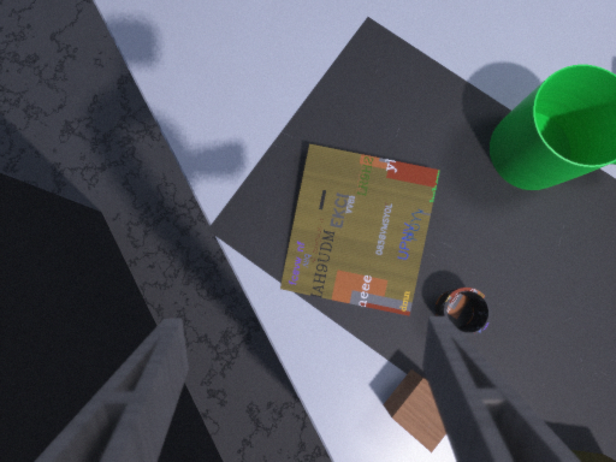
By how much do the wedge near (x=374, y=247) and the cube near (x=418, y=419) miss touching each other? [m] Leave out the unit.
0.045
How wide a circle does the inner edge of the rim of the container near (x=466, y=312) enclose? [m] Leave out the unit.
0.034
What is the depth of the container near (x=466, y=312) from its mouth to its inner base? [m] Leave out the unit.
0.029
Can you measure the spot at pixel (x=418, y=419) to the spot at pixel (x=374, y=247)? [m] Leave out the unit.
0.142
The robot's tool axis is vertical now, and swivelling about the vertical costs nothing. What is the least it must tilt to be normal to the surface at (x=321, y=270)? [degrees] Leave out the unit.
9
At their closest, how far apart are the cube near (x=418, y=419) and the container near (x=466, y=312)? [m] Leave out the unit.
0.045
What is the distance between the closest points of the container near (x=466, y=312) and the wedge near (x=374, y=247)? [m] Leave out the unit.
0.021
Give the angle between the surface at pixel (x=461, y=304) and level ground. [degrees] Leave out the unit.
1
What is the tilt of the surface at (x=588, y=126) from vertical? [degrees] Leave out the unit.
2
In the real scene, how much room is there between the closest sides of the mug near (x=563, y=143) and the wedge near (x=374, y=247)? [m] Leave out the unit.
0.055
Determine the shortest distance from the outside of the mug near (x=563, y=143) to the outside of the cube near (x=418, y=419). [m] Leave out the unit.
0.189
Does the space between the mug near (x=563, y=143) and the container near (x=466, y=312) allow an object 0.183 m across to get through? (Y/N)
N
